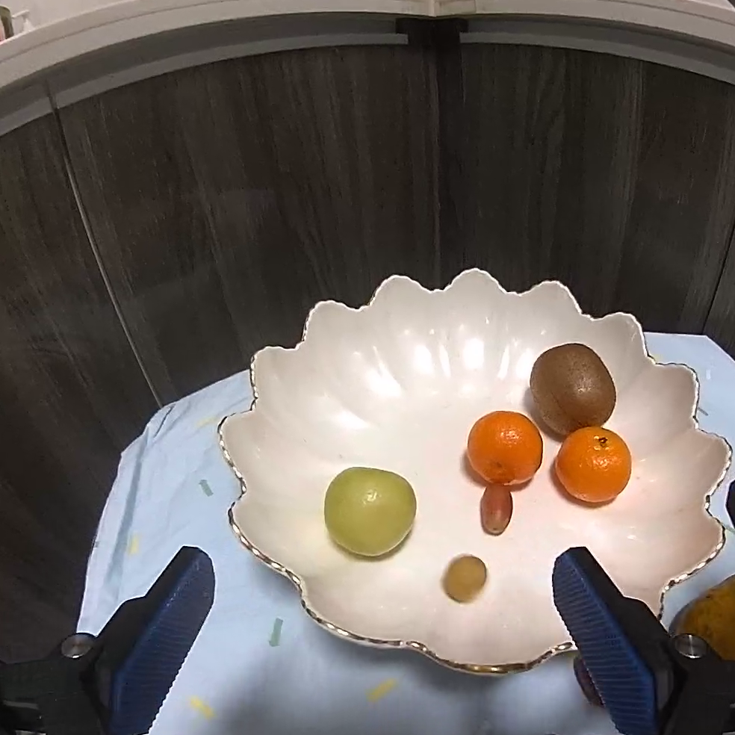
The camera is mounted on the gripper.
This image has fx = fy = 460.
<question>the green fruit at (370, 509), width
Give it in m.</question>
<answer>Best guess: 0.047m.</answer>
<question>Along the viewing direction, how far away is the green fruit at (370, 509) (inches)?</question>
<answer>I'd say 8.7in.</answer>
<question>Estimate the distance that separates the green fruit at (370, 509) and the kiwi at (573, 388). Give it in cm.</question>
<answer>That's roughly 14.9cm.</answer>
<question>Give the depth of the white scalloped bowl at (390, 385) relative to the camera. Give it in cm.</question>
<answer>The depth is 33.1cm.</answer>
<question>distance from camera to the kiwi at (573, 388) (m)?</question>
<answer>About 0.269m.</answer>
